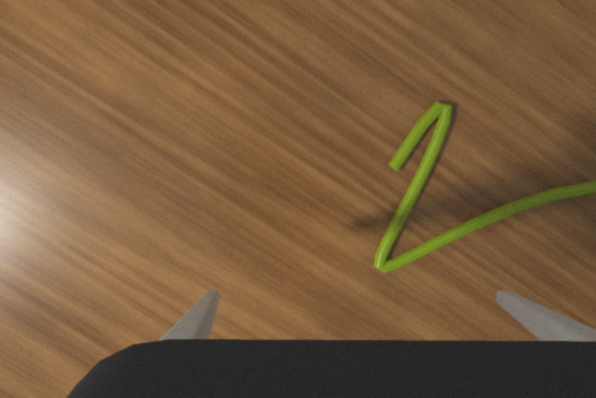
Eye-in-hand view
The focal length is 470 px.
Suppose you drive the end effector forward by 100 mm. Would you still come up short of the spot at pixel x=71, y=259? True or false?
False

the 3d offset from hand to the spot at pixel x=60, y=97 in hand frame
No need to be exact.
Should be 121 mm left, 68 mm up and 59 mm forward.

What's the horizontal offset of the spot at pixel x=216, y=174 from the tool tip in this view? No need to be exact.
It's 53 mm left.

The spot at pixel x=216, y=174: how far in front of the fingers, along the direction the hand points? No need to be exact.
The spot at pixel x=216, y=174 is 61 mm ahead.

Which way must you shift to be aligned with the spot at pixel x=71, y=259: left or right?
Left, no doubt.

